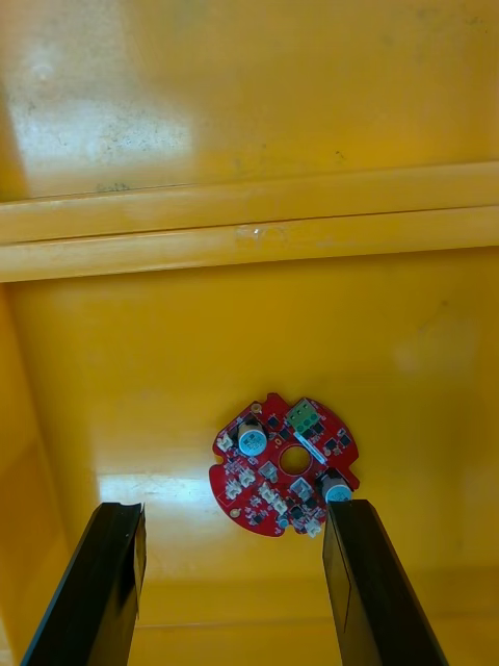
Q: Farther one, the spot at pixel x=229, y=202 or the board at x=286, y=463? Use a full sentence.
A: Of the spot at pixel x=229, y=202 and the board at x=286, y=463, the camera is farther from the board at x=286, y=463.
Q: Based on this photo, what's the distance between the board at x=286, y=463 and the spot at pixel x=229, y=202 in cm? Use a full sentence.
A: The estimated distance from the spot at pixel x=229, y=202 to the board at x=286, y=463 is 16.7 centimeters.
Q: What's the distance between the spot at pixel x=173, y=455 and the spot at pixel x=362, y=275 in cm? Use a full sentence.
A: The real-world distance between the spot at pixel x=173, y=455 and the spot at pixel x=362, y=275 is approximately 16.0 centimeters.
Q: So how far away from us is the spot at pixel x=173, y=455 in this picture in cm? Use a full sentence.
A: In camera coordinates, the spot at pixel x=173, y=455 has a depth of 26.0 centimeters.
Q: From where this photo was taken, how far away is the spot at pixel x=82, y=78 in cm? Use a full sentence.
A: From the viewpoint of this photo, the spot at pixel x=82, y=78 is 20.2 centimeters away.
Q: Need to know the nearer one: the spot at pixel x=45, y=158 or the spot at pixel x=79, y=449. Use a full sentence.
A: The nearer to the camera, of the spot at pixel x=45, y=158 and the spot at pixel x=79, y=449, is the spot at pixel x=45, y=158.
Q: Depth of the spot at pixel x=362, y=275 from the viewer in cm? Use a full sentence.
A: Looking through the camera, the spot at pixel x=362, y=275 is about 22.5 centimeters away.
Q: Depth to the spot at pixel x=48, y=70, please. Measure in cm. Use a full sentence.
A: In this image, the depth of the spot at pixel x=48, y=70 is roughly 20.2 centimeters.
